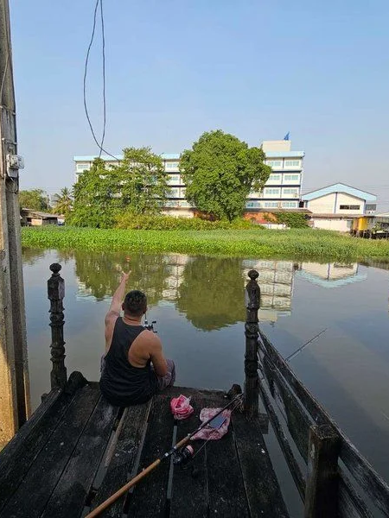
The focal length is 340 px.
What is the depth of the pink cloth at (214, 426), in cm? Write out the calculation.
Endpoints: (192, 439), (231, 411)
Physical size ≈ 44.9 cm
Size in the image = √((231 - 192)² + (439 - 411)²) = 48 px
Depth = focal length × physical size / size in the image = 340 × 44.9 / 48 = 318.0 cm
